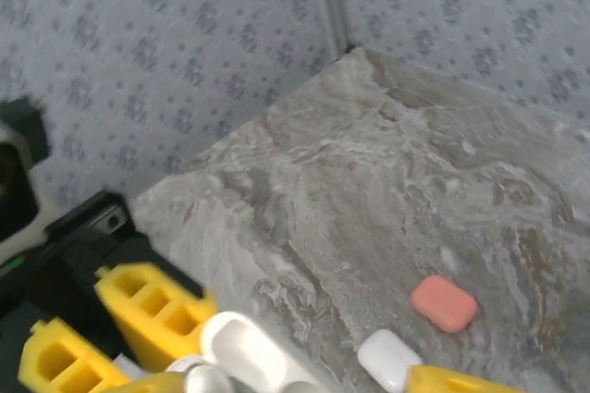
1. Would the gripper's fingertips be past the coral-red case at (444, 303) after a 45 cm push forward? (yes/no)
yes
2. To keep away from the white case at (389, 360), should the gripper head left or head right?
left
3. In the frame, is the coral-red case at (444, 303) right or left of the jaws?
right
